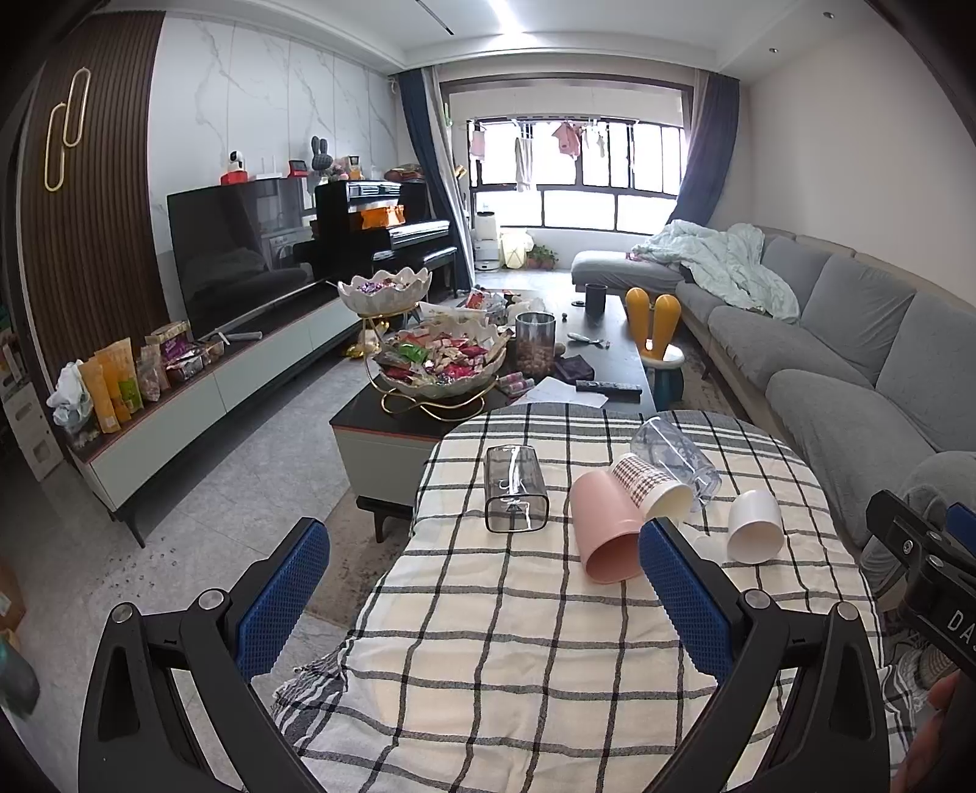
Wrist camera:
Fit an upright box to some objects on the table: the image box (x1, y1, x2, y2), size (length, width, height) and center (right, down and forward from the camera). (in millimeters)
1. clear plastic cup: [484, 445, 549, 533], [125, 72, 17], [34, 104, 445] mm

